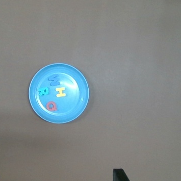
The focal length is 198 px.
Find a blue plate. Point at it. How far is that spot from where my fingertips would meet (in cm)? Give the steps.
Where the fingertips would meet: pixel (55, 172), depth ≈ 16.4 cm
Blue plate: pixel (74, 94), depth ≈ 66.8 cm
Forward = object depth − fingertip depth = 66.8 − 16.4 = 50.4 cm
Right of the fingertips ≈ 3.2 cm
Down from the fingertips ≈ -7.9 cm
Distance = √(forward² + right² + down²) = √(50.4² + 3.2² + (-7.9)²) = 51.1 cm
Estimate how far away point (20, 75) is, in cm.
66.8
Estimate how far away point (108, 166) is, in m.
0.684
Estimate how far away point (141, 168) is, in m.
0.686
